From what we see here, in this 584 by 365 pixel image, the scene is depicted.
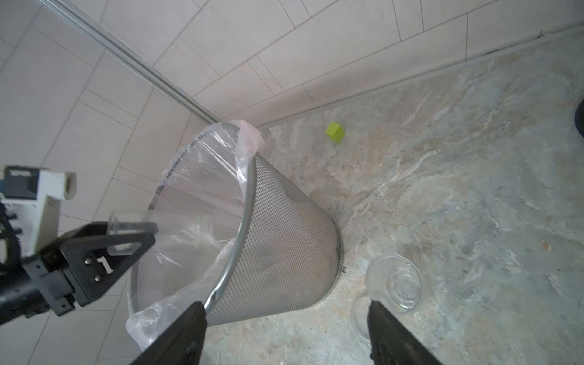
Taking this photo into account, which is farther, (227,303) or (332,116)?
(332,116)

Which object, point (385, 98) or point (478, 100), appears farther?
point (385, 98)

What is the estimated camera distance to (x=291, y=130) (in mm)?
637

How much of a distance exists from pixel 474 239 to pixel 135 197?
81.9 cm

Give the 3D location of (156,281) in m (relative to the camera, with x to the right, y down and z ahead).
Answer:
(-0.193, 0.125, 0.312)

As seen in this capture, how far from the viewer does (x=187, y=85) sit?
64.2 cm

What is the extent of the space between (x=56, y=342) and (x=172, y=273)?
1.642 ft

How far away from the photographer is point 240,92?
2.025 feet

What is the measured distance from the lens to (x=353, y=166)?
0.460 m

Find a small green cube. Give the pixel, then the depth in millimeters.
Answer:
(335, 133), 488 millimeters

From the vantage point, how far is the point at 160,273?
32.2 cm

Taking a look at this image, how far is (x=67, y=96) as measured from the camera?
531mm

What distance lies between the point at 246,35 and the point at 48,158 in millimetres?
563

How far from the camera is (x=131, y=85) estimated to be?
63.0cm

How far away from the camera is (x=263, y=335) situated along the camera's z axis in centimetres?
46.1

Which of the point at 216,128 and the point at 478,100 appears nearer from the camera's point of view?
the point at 216,128

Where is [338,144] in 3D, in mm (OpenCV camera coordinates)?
(138, -113, 506)

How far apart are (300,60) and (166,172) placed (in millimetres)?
372
